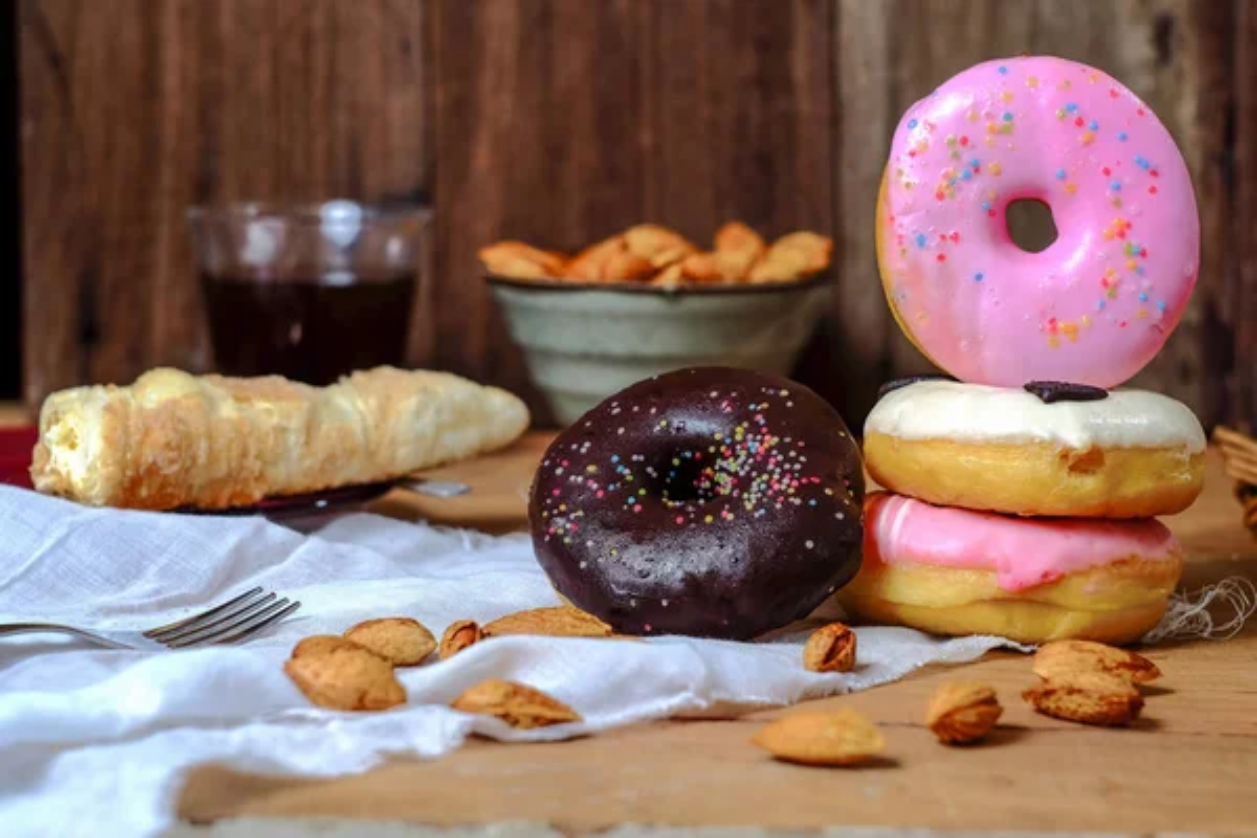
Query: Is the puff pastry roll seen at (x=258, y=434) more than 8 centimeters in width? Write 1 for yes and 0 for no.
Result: 0
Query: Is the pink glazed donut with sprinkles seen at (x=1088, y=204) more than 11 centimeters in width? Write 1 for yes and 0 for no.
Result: 0
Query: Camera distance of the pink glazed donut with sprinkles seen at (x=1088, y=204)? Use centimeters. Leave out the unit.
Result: 61.8
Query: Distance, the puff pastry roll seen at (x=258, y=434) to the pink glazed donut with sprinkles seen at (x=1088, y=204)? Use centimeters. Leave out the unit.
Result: 23.4
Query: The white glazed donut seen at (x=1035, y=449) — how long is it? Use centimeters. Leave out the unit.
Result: 8.0
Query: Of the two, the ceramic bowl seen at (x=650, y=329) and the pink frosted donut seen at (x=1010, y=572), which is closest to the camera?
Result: pink frosted donut
